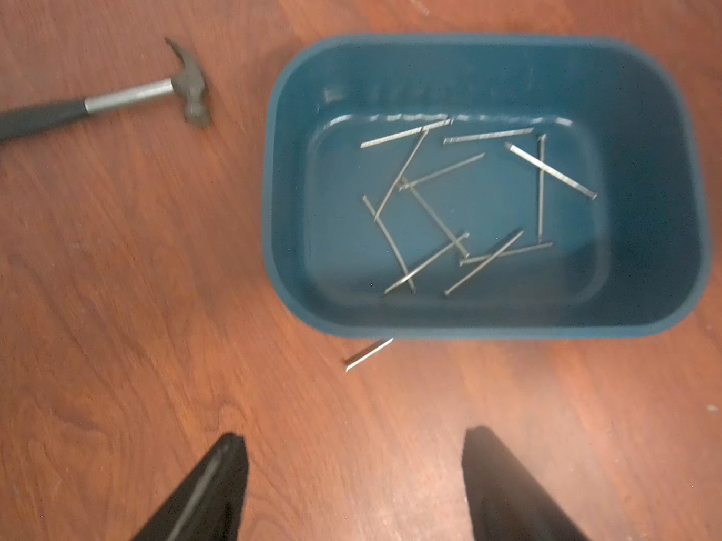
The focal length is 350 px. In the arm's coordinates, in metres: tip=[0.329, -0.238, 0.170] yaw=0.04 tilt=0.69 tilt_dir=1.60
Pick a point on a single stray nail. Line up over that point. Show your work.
Single stray nail: at (369, 353)
Going straight down, the gripper lands at: (358, 364)
Offset right in the image ≈ 0.007 m
Offset up in the image ≈ 0.008 m
Image right, in the arm's axes = (cos(yaw), sin(yaw)) = (cos(0.04), sin(0.04)) = (0.999, 0.040)
Image up, in the arm's axes = (-sin(yaw), cos(yaw)) = (-0.040, 0.999)
Move = offset right · image right + offset up · image up = 0.007 · (0.999, 0.040) + 0.008 · (-0.040, 0.999) = (0.007, 0.008) m
New position = tip + move = (0.329, -0.238) + (0.007, 0.008) = (0.336, -0.230) m
Length of the move = √(0.007² + 0.008²) = 0.011 m
Lined up before the move (within 0.02 m)? 0.011 < 0.02, so yes
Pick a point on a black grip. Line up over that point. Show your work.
Black grip: at (81, 106)
Going straight down, the gripper lands at: (358, 364)
Offset right in the image ≈ -0.207 m
Offset up in the image ≈ 0.174 m
Image right, in the arm's axes = (cos(yaw), sin(yaw)) = (cos(0.04), sin(0.04)) = (0.999, 0.040)
Image up, in the arm's axes = (-sin(yaw), cos(yaw)) = (-0.040, 0.999)
Move = offset right · image right + offset up · image up = -0.207 · (0.999, 0.040) + 0.174 · (-0.040, 0.999) = (-0.214, 0.166) m
New position = tip + move = (0.329, -0.238) + (-0.214, 0.166) = (0.115, -0.072) m
Length of the move = √((-0.214)² + 0.166²) = 0.271 m
Lined up before the move (within 0.02 m)? 0.271 ≥ 0.02, so no
